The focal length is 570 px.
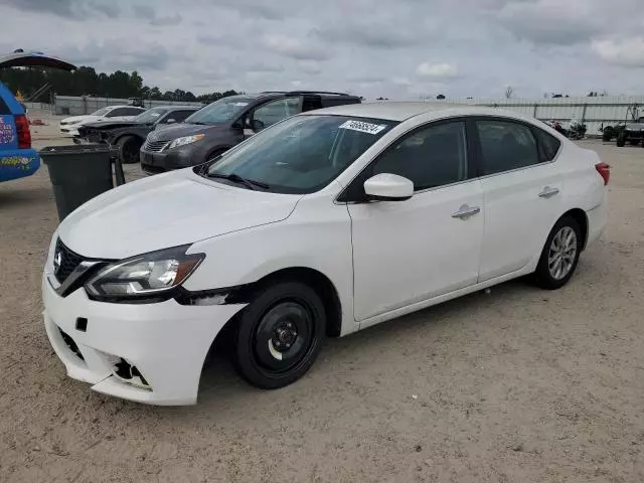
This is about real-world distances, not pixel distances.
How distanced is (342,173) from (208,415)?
1.59 m

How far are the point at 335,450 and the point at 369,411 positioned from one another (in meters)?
0.40

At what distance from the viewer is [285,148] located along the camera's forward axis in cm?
402

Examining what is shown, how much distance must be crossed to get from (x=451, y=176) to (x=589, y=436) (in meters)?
1.86

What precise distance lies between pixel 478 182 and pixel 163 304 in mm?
2445

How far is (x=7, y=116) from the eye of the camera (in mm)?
7742

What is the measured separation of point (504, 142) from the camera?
14.5 feet

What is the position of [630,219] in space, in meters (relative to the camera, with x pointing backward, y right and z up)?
(-8.06, 4.40, 0.31)

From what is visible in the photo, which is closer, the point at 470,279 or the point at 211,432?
the point at 211,432

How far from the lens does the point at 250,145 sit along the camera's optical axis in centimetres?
439

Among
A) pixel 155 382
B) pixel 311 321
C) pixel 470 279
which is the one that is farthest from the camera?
pixel 470 279

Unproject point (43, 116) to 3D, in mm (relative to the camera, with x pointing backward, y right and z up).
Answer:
(-49781, -24494, 11029)

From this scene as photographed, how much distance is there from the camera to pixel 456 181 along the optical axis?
3.98m

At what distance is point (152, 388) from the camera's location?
277 centimetres

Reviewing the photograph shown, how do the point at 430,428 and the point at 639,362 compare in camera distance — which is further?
the point at 639,362

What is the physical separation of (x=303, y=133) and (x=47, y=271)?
1.94 metres

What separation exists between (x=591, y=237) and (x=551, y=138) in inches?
39.5

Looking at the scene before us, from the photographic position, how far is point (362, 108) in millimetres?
4375

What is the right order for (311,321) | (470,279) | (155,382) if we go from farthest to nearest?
1. (470,279)
2. (311,321)
3. (155,382)

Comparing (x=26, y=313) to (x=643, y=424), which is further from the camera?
(x=26, y=313)

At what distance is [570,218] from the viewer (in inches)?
192

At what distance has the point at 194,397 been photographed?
9.40 feet

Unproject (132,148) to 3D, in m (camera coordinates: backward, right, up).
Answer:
(-13.98, -4.69, 2.30)
